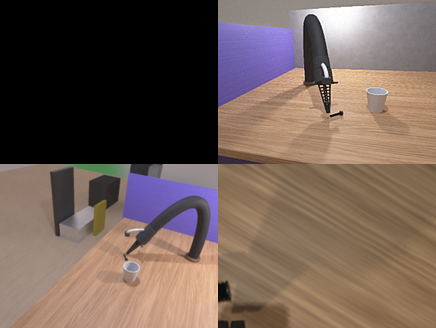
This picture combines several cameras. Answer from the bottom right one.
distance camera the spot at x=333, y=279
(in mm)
142

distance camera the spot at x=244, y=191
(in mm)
138

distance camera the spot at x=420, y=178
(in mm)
164

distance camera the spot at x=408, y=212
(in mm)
159

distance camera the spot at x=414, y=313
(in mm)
150

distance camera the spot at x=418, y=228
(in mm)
159

